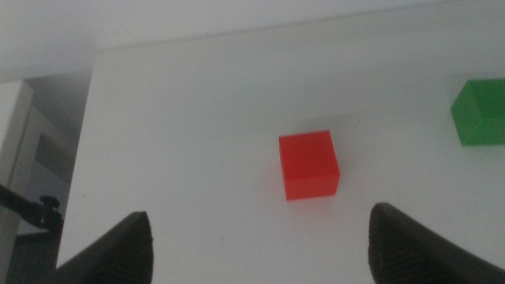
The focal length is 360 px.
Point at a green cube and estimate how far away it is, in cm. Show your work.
Pixel: (477, 110)
Edges: (477, 80), (477, 144)
Apparent span = 144 − 80 = 64 px
Actual span ≈ 6.6 cm
Distance from the camera = focal length × actual span ÷ apparent span = 360 × 6.6 ÷ 64 = 37.1 cm
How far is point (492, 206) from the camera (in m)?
0.345
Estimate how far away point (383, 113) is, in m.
0.418
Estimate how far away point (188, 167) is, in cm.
40.9
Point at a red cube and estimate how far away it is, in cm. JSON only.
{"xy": [311, 172], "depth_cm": 33.2}
